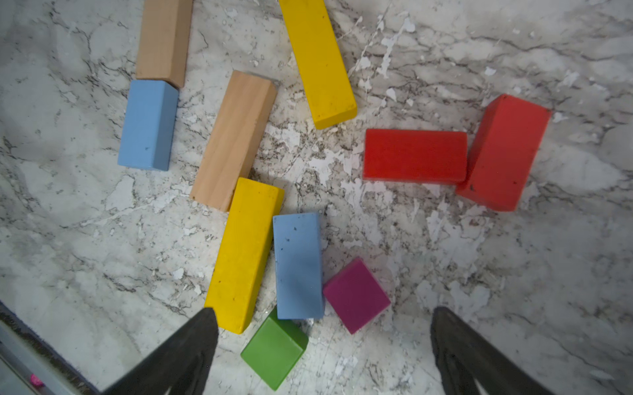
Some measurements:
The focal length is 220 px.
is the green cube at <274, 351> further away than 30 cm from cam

No.

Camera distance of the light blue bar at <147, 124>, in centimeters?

Approximately 16.0 cm.

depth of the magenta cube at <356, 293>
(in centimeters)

I'd estimate 13.3 cm.

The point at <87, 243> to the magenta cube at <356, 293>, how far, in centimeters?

My estimate is 20.9 cm.

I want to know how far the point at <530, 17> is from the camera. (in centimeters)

Close to 15.0 cm.

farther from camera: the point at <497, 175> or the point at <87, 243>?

The point at <87, 243>.

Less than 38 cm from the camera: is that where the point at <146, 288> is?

Yes.

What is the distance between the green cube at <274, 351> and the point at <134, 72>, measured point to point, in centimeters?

I'd say 22.7 cm.

